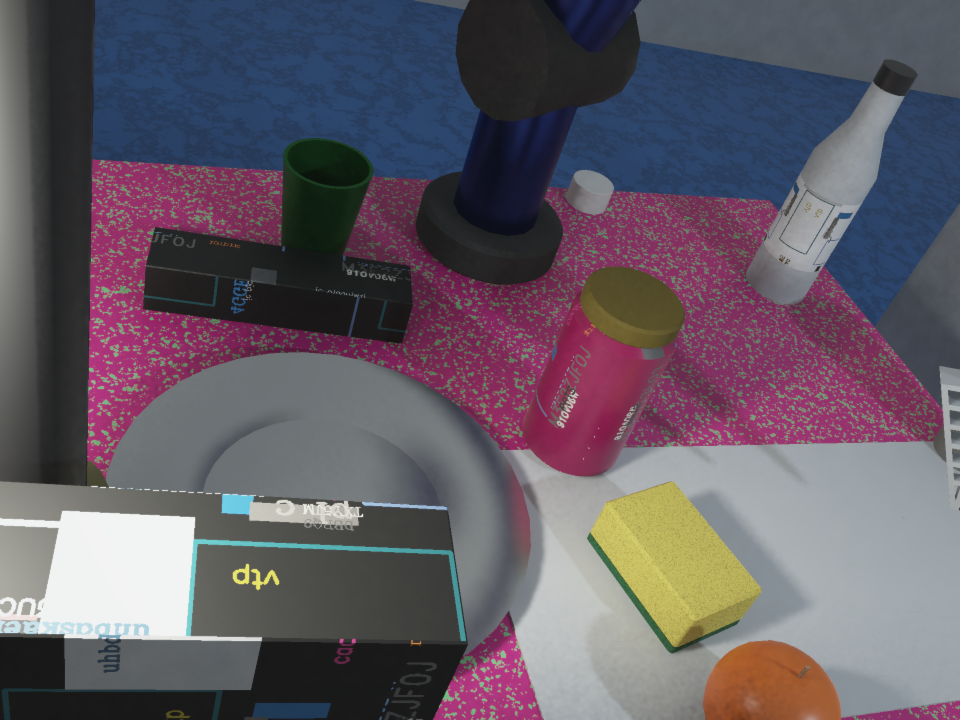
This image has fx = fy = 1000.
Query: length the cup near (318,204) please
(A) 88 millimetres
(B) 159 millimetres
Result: A
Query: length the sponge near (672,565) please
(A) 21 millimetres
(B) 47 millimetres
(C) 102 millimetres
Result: C
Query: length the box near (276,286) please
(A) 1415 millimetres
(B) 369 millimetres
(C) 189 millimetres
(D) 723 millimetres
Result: C
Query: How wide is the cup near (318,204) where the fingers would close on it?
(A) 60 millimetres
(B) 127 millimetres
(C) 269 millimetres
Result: A
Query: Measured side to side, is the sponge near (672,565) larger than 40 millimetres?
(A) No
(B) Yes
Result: B
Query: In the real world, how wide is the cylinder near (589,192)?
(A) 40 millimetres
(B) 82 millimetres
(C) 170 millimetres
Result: A
